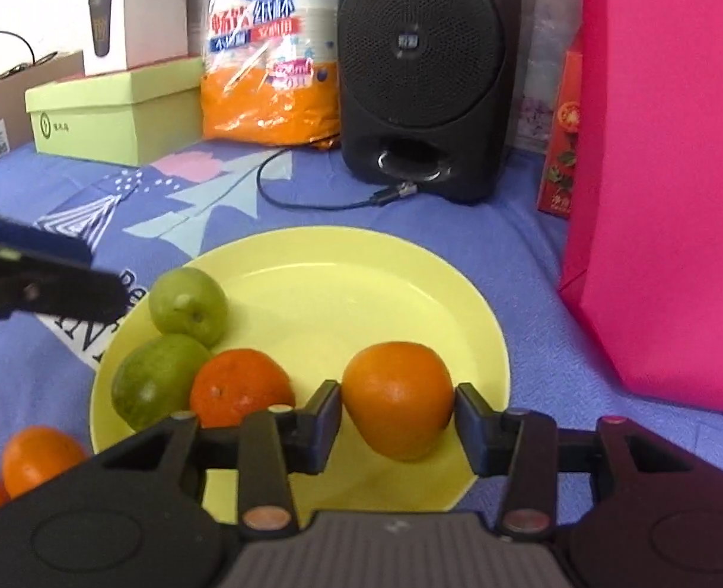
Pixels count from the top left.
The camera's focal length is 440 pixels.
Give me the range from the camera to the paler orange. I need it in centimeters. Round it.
12

